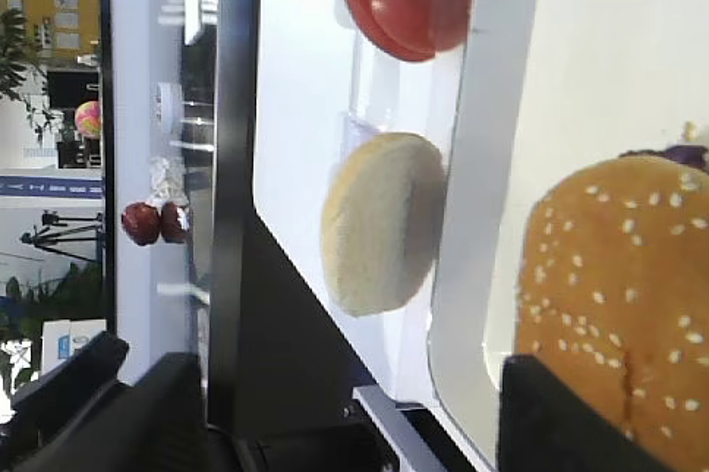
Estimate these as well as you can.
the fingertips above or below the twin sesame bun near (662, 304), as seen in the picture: Below.
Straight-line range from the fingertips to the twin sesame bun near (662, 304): 6.9 cm.
